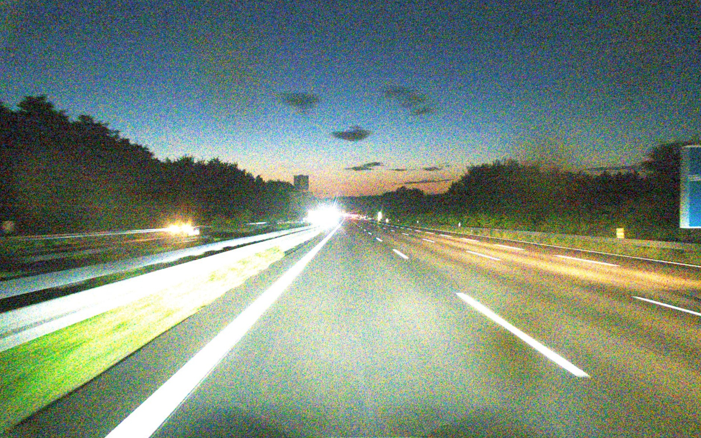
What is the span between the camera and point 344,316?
946 cm

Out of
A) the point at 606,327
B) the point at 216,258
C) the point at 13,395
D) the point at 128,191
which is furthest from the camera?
the point at 128,191

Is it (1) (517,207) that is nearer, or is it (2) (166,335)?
(2) (166,335)

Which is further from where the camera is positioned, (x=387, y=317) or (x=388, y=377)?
(x=387, y=317)

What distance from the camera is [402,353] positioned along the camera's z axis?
22.6 ft

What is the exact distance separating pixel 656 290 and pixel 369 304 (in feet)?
23.5

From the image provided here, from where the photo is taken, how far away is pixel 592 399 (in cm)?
521

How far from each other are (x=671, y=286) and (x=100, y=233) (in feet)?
163

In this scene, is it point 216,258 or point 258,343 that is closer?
point 258,343

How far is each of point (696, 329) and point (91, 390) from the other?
8.11m

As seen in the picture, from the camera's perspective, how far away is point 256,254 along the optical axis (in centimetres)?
1885

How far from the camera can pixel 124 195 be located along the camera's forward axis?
76.1 meters

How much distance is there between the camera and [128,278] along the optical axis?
28.6 ft

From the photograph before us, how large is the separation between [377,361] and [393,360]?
0.68 ft

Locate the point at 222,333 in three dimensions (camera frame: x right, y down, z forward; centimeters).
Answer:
(-169, 144, 790)

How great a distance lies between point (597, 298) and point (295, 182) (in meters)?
46.4

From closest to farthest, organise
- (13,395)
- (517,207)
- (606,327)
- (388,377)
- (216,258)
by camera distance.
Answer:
(13,395) → (388,377) → (606,327) → (216,258) → (517,207)

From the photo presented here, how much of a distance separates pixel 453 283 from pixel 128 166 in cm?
7324

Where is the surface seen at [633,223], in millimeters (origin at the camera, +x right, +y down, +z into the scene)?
(17693, 278, 37196)

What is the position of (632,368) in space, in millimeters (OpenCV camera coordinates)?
(2997, 1516, 6333)

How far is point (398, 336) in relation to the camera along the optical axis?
788 centimetres

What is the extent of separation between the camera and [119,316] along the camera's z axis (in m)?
7.47

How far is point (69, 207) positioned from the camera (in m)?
56.2
